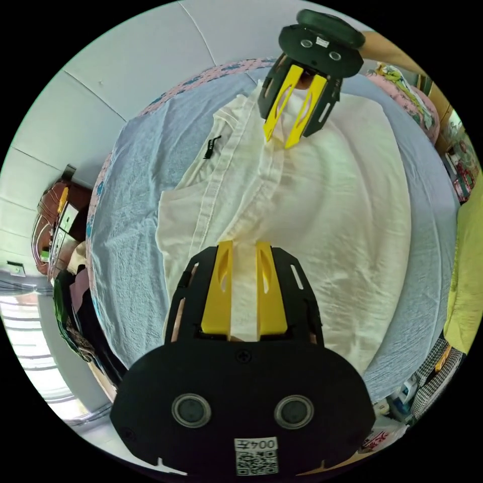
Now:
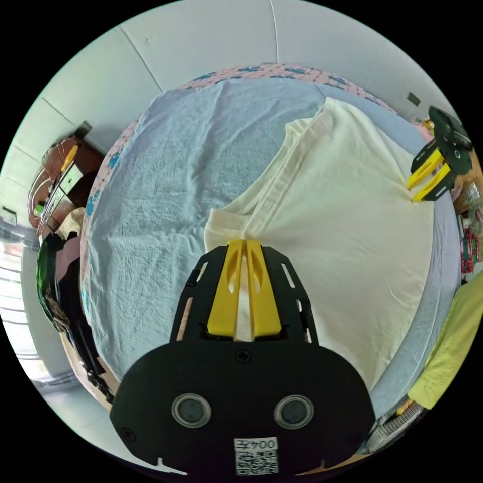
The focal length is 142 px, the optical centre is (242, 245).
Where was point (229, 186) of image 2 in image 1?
[175, 175]
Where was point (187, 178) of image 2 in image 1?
[149, 181]
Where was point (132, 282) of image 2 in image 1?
[124, 269]
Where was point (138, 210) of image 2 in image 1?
[122, 215]
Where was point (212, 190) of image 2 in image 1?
[165, 182]
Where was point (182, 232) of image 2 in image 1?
[149, 216]
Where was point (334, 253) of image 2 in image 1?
[259, 191]
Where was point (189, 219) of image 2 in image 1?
[153, 207]
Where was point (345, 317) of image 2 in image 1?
[291, 247]
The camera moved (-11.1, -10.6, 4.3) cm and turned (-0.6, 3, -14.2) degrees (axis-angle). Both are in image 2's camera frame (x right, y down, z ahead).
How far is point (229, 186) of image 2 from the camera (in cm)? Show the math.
Same point in image 1: (175, 175)
Lens distortion: too large to triangulate
Estimated depth ≈ 26.0 cm
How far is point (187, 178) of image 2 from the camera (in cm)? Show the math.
Same point in image 1: (149, 181)
Lens distortion: too large to triangulate
Estimated depth ≈ 27.4 cm
